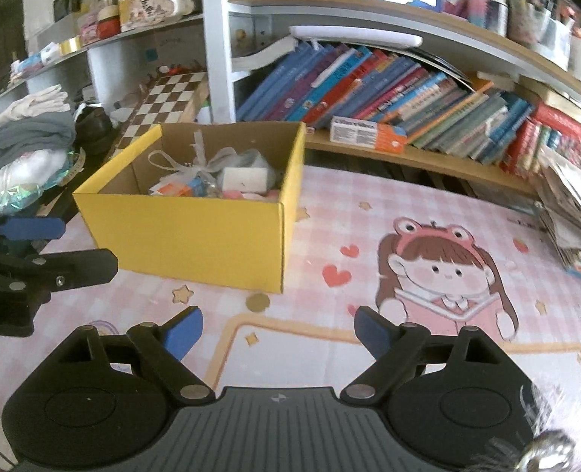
Q1. Would you say the spot at (422, 315) or the spot at (305, 384) is farther from the camera?
A1. The spot at (422, 315), it's more distant.

Q2. Between the spot at (424, 161) and the spot at (124, 312), which is at greater depth?
A2. The spot at (424, 161), it's more distant.

Q3. What's the distance to the spot at (136, 148) from the camera position?
A3. Approximately 34.8 centimetres.

Q4. If I'm looking through this camera, how far away is the spot at (278, 370)?
A4. Estimated at 23.7 centimetres.

Q5. Measure the spot at (278, 370) to the spot at (124, 312), straight line.
A5. My estimate is 18.3 centimetres.

Q6. Kindly provide the distance between the spot at (305, 384) and the spot at (422, 315).
A6. It's about 15.2 centimetres.

Q7. please estimate depth for the spot at (222, 171)
A7. I'd estimate 32.5 centimetres.

